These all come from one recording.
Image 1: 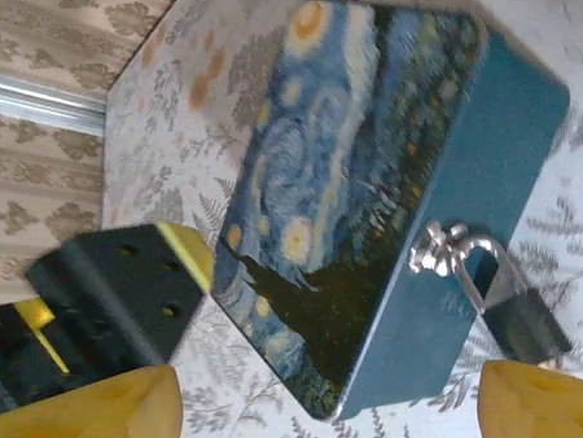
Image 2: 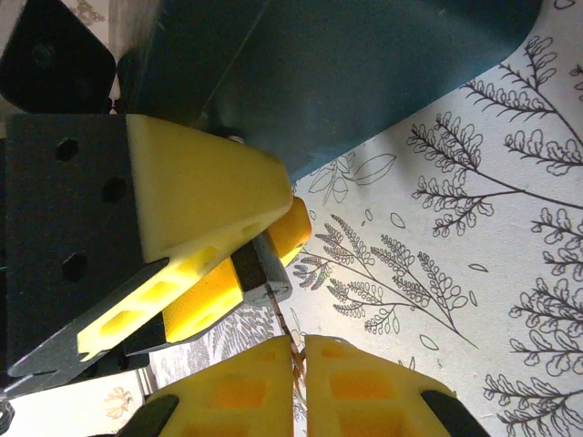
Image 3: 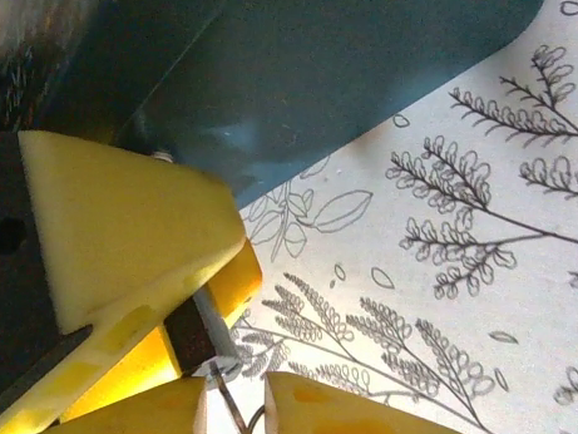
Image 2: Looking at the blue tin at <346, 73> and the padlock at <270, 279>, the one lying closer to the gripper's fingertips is the padlock.
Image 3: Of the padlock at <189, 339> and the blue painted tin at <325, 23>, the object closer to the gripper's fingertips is the padlock.
